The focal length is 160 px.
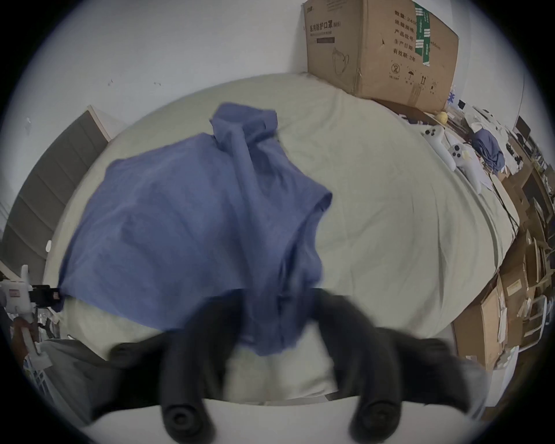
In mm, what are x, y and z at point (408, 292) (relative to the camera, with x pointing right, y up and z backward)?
(135, -72, -124)

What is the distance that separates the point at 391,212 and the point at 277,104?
1.238ft

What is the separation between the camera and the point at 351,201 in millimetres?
186

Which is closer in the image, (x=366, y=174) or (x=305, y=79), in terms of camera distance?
(x=366, y=174)

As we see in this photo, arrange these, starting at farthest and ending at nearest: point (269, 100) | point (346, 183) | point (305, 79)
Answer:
point (305, 79)
point (269, 100)
point (346, 183)

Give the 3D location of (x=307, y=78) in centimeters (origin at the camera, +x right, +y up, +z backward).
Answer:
(14.5, 67.6, -57.2)

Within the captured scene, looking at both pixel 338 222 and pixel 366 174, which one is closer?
pixel 338 222

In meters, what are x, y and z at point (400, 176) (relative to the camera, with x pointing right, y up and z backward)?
(0.189, 0.071, -0.201)

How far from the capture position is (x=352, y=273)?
0.476 ft

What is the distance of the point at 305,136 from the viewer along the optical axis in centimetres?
26.2

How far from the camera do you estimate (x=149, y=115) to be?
66.4 centimetres

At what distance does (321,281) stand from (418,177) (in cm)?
23.1

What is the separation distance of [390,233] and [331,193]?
8.6 centimetres

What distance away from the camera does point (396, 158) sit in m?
0.222

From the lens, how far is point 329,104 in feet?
1.140

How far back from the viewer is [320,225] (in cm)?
18.6

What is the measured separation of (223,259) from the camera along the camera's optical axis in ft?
0.620

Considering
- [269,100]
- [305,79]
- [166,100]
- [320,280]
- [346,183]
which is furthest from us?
[166,100]

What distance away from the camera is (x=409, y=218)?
16.6 cm

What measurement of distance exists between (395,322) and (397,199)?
15.3cm

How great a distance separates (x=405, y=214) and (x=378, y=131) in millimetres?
211

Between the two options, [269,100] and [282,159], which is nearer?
[282,159]

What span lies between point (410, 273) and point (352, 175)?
0.145m
